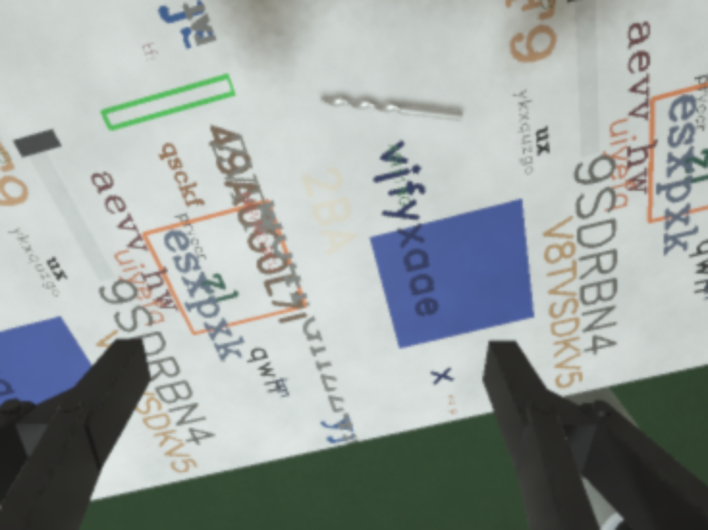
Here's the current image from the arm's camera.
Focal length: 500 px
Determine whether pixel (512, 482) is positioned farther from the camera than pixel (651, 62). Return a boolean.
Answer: True
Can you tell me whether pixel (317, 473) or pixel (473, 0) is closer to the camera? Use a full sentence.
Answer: Comparing how far pixel (317, 473) and pixel (473, 0) are from the camera, the nearer is pixel (473, 0).
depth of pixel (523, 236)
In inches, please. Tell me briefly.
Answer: In camera coordinates, pixel (523, 236) has a depth of 12.8 inches.
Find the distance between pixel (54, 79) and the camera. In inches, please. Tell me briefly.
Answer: Pixel (54, 79) appears at a camera distance of 10.6 inches.
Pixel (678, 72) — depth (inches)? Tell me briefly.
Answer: The picture puts pixel (678, 72) at a depth of 11.1 inches.
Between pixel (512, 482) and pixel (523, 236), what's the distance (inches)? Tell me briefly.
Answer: The distance from pixel (512, 482) to pixel (523, 236) is 51.8 inches.
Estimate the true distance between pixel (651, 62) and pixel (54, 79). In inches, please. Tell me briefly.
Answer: The 3D distance between pixel (651, 62) and pixel (54, 79) comes to 12.8 inches.
